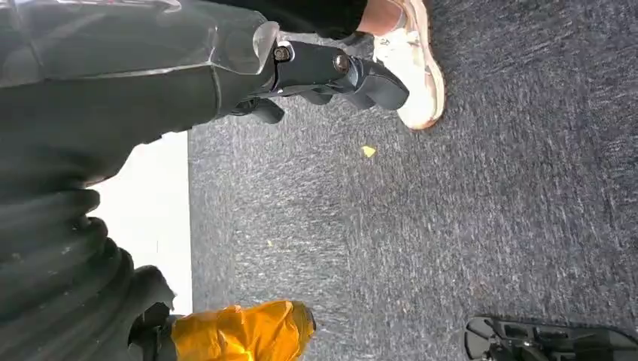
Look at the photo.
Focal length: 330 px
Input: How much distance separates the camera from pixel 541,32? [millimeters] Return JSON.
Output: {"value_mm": 387}
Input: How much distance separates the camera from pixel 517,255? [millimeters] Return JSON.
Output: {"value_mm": 410}
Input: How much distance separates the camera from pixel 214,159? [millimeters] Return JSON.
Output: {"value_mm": 902}
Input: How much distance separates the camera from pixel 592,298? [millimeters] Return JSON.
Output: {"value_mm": 359}
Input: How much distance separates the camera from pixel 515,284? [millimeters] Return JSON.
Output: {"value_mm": 411}
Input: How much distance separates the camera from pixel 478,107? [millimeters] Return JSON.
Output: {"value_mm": 438}
